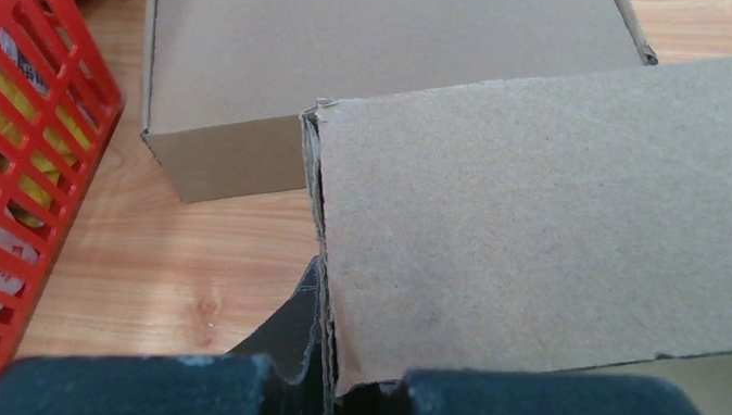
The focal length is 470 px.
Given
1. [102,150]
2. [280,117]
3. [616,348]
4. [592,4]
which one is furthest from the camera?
[102,150]

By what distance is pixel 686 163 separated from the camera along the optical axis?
0.104m

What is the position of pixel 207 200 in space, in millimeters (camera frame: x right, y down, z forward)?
(-97, -4, 283)

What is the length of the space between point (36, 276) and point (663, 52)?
410mm

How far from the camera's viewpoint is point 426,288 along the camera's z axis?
0.090 meters

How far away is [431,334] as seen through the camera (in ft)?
0.281

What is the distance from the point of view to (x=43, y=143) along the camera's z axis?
0.759 feet

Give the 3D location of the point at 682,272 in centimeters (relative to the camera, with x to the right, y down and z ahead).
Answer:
(6.1, 1.3, 9.3)

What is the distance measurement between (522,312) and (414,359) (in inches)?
0.94

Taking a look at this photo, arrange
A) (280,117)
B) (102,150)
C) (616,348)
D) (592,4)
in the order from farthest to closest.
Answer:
(102,150) > (592,4) > (280,117) > (616,348)

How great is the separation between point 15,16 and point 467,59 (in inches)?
8.56

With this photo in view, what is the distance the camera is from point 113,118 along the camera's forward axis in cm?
29.4

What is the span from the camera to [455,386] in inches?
1.28

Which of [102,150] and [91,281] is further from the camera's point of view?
[102,150]

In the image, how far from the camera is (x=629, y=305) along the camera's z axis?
0.089 m

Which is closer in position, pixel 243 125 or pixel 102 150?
pixel 243 125

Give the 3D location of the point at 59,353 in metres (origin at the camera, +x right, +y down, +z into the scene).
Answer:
(-0.169, 0.080, 0.247)

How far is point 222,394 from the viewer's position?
0.103 feet

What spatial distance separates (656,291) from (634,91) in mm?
51

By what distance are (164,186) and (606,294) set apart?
0.263 metres

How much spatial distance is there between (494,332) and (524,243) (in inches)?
0.77

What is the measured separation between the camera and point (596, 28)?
0.821 feet

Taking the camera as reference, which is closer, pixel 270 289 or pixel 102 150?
pixel 270 289
